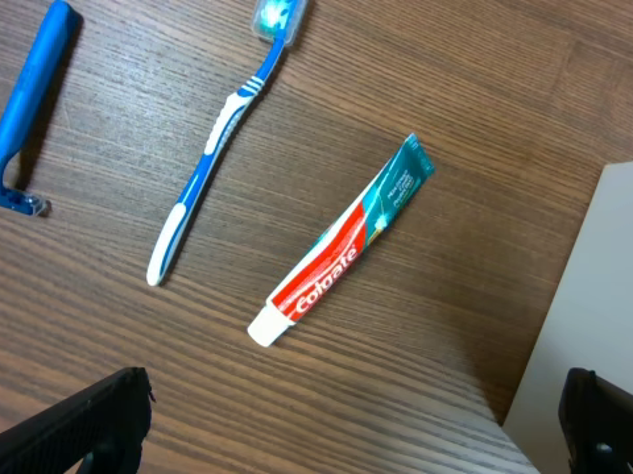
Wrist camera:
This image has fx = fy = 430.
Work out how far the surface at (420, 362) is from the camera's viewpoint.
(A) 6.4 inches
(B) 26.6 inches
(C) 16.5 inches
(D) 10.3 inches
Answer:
D
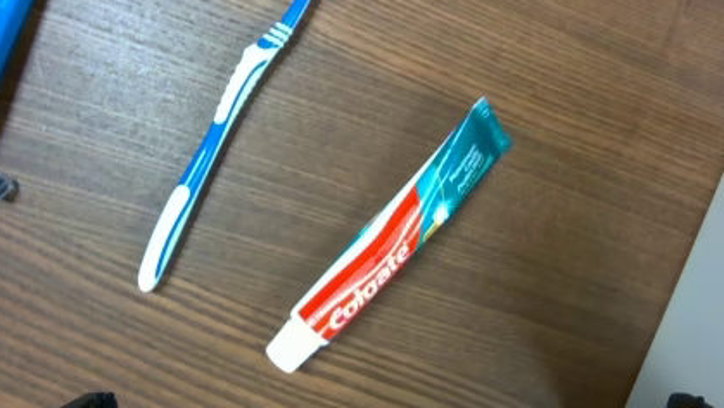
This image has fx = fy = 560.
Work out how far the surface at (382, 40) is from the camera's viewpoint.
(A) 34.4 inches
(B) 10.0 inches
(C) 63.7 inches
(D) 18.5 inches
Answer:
B
